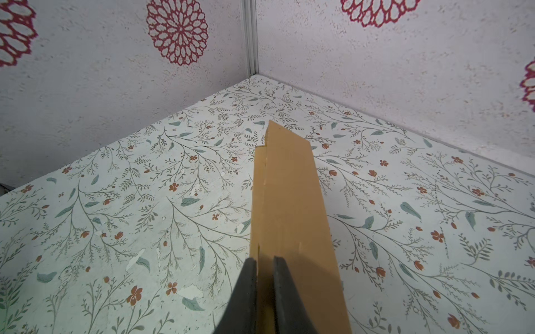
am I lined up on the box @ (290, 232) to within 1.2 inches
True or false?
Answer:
true
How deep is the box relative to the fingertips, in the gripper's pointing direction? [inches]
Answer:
1.2 inches
